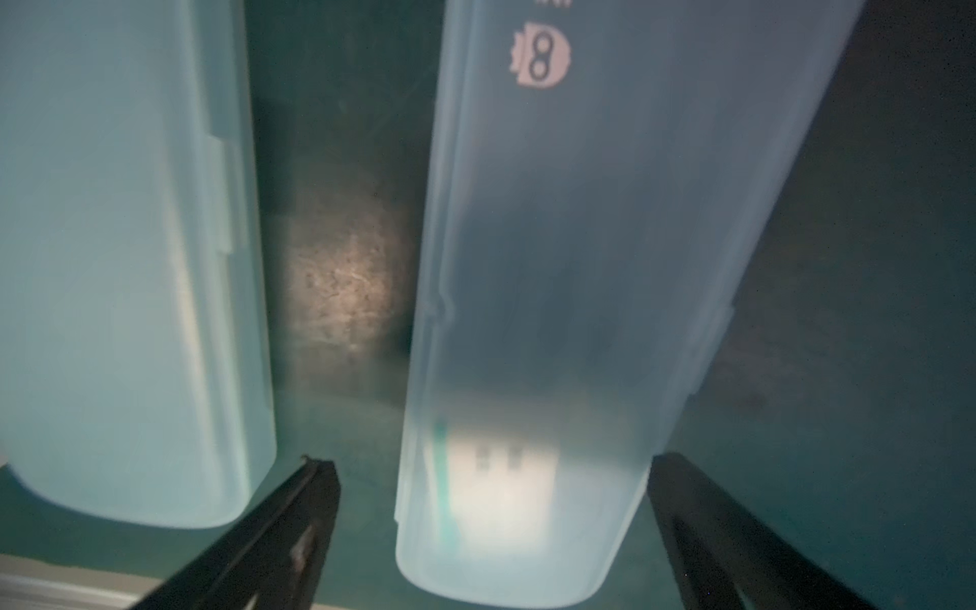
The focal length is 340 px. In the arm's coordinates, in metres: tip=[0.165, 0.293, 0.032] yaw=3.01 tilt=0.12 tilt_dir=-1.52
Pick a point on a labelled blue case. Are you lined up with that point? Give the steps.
Labelled blue case: at (581, 237)
Going straight down, the gripper lands at: (489, 440)
Error right in the picture ≈ 0.024 m
Error up in the picture ≈ 0.062 m
Picture right, in the arm's axes = (cos(yaw), sin(yaw)) = (cos(3.01), sin(3.01)) = (-0.991, 0.131)
Picture up, in the arm's axes = (-sin(yaw), cos(yaw)) = (-0.131, -0.991)
Move = error right · picture right + error up · picture up = 0.024 · (-0.991, 0.131) + 0.062 · (-0.131, -0.991) = (-0.032, -0.058) m
New position = tip + move = (0.165, 0.293) + (-0.032, -0.058) = (0.133, 0.235) m
Distance to move = √((-0.032)² + (-0.058)²) = 0.066 m
Lined up (within 0.02 m)? 0.066 ≥ 0.02, so no
